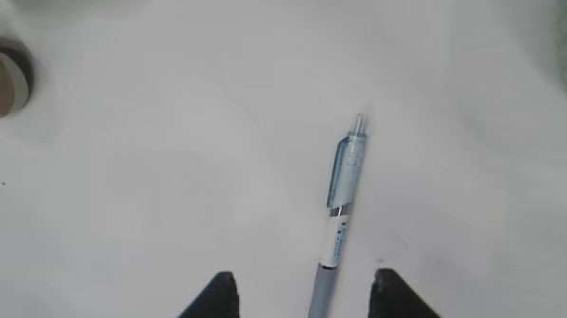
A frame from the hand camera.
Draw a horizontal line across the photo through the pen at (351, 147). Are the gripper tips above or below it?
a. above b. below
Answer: b
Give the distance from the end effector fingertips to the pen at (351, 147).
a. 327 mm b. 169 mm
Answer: b
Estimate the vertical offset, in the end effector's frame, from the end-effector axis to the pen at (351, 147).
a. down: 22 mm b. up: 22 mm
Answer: a
